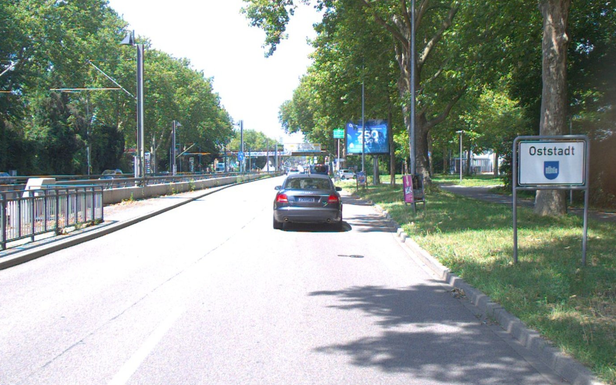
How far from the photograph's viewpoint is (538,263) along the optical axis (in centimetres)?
1027

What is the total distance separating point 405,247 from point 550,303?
770cm

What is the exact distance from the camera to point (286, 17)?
103 feet

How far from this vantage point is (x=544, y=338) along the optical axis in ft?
20.9

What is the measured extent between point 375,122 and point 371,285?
49.5 meters

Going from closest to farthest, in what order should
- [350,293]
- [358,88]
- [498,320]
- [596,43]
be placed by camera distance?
1. [498,320]
2. [350,293]
3. [596,43]
4. [358,88]

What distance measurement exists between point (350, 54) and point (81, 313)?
42.0 m

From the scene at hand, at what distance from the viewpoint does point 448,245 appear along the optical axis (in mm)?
13613

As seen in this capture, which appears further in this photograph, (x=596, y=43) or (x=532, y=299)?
(x=596, y=43)

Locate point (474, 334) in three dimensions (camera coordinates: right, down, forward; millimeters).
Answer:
(1618, 1321, 6995)

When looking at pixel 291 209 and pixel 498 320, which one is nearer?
pixel 498 320

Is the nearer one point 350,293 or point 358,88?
point 350,293

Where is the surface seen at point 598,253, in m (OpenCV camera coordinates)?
(4.56, 0.91, 11.18)

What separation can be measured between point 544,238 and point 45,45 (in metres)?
62.0

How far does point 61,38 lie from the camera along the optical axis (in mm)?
61459

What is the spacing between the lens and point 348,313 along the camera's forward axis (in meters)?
8.06

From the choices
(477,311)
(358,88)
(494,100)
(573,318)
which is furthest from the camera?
(494,100)

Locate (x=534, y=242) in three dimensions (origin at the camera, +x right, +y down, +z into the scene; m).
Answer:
(4.17, 0.88, 13.13)

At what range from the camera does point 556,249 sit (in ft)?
39.7

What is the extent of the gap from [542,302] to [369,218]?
55.9 feet

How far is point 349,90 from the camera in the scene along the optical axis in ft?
166

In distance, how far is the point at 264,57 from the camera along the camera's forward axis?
3248 centimetres

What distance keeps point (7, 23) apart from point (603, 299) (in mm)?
54580
